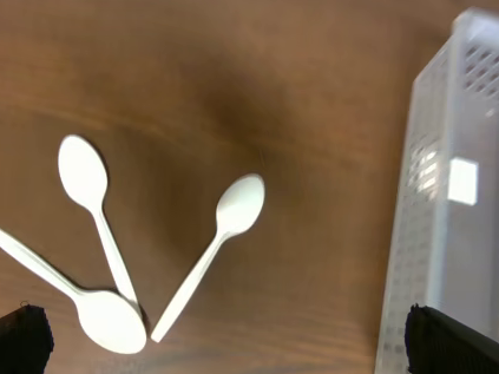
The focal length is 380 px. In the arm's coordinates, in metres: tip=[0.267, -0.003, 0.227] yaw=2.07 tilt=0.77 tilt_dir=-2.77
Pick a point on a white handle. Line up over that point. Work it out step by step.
White handle: at (185, 292)
Where the gripper would land: (187, 316)
Error right in the picture ≈ -0.002 m
Error up in the picture ≈ 0.020 m
Picture right, in the arm's axes = (cos(yaw), sin(yaw)) = (cos(2.07), sin(2.07)) = (-0.479, 0.878)
Picture up, in the arm's axes = (-sin(yaw), cos(yaw)) = (-0.878, -0.479)
Move = error right × picture right + error up × picture up = -0.002 × (-0.479, 0.878) + 0.020 × (-0.878, -0.479) = (-0.017, -0.011) m
Target = tip + move = (0.267, -0.003) + (-0.017, -0.011) = (0.250, -0.014) m
Distance to move = √((-0.017)² + (-0.011)²) = 0.02025 m
Lined up already (within 0.02 m)? 0.02025 ≥ 0.02, so no
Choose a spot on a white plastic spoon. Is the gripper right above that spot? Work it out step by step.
White plastic spoon: at (240, 203)
Where the gripper would land: (187, 316)
Error right in the picture ≈ 0.045 m
Error up in the picture ≈ 0.099 m
Picture right, in the arm's axes = (cos(yaw), sin(yaw)) = (cos(2.07), sin(2.07)) = (-0.479, 0.878)
Picture up, in the arm's axes = (-sin(yaw), cos(yaw)) = (-0.878, -0.479)
Move = error right × picture right + error up × picture up = 0.045 × (-0.479, 0.878) + 0.099 × (-0.878, -0.479) = (-0.108, -0.008) m
Target = tip + move = (0.267, -0.003) + (-0.108, -0.008) = (0.159, -0.011) m
Distance to move = √((-0.108)² + (-0.008)²) = 0.108 m
Lined up (within 0.02 m)? 0.108 ≥ 0.02, so no
